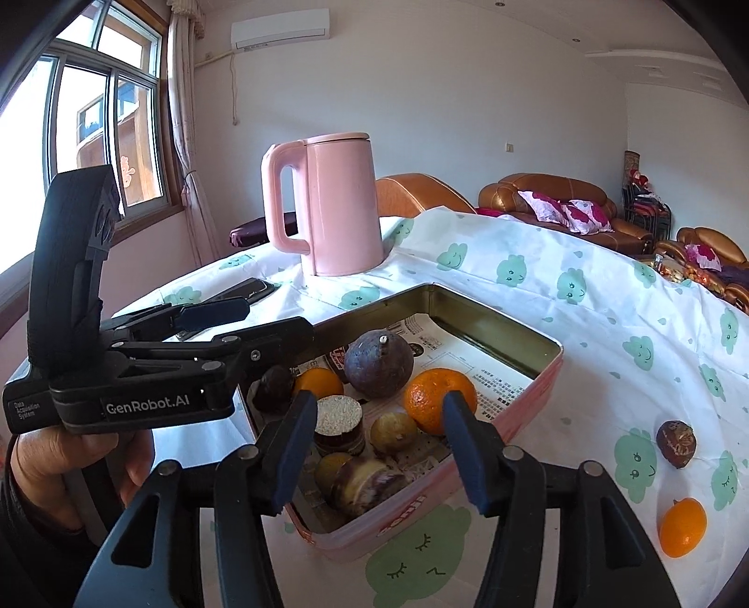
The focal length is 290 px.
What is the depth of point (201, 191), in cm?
159.5
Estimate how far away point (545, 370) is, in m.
0.155
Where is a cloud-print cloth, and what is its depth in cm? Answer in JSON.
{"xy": [585, 318], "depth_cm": 27.8}
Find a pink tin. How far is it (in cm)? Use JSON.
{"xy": [539, 395], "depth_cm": 16.1}
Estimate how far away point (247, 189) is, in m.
1.970
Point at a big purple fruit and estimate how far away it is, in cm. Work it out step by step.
Location: (379, 365)
Opposite edges: (354, 388), (404, 338)
Size in pixels = sqrt((404 - 354)^2 + (388 - 338)^2) = 71 px
Real size: about 4.9 cm
Distance = focal length * real size / size in pixels = 290 * 4.9 / 71 = 20.0 cm
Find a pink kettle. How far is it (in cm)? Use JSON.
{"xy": [337, 206], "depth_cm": 38.4}
